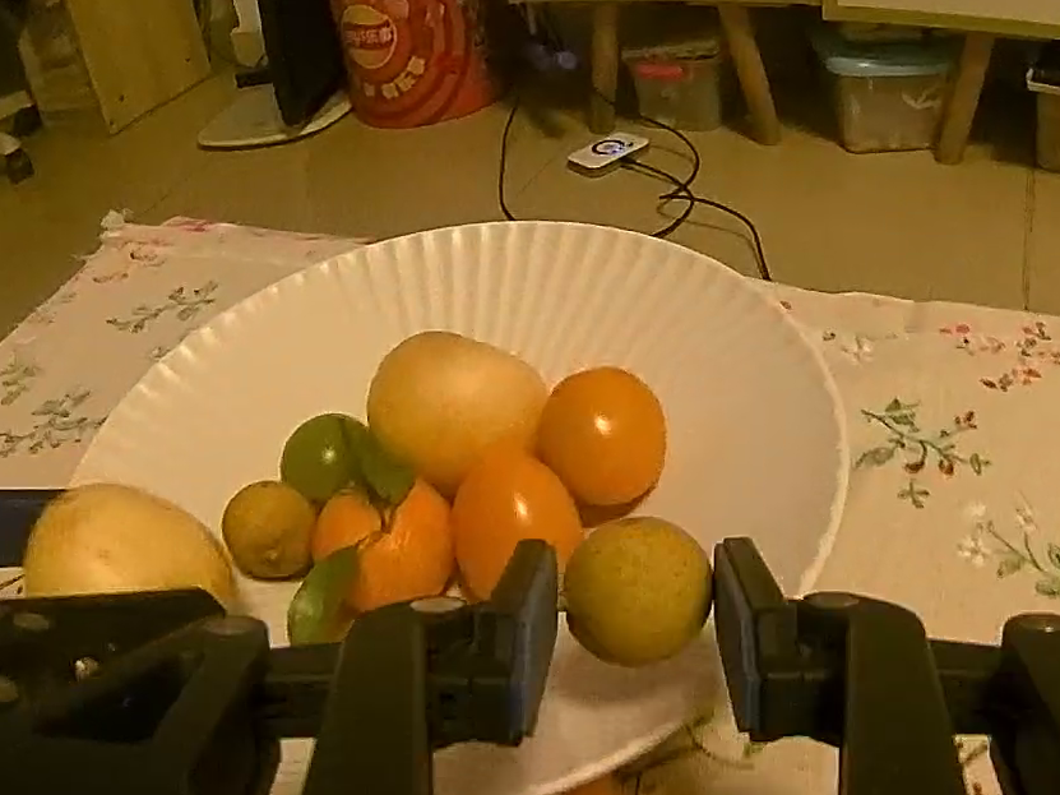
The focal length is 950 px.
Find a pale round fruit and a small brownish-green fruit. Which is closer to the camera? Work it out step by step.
Pale round fruit: pixel (457, 410), depth ≈ 24.3 cm
Small brownish-green fruit: pixel (638, 588), depth ≈ 14.3 cm
Depths: 14.3 < 24.3
Closer to the camera: small brownish-green fruit
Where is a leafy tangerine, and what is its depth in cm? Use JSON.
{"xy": [387, 544], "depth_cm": 22.2}
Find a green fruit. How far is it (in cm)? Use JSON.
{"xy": [323, 454], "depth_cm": 25.2}
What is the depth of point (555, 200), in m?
1.11
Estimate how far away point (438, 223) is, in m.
1.11
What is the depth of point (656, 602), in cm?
14.3
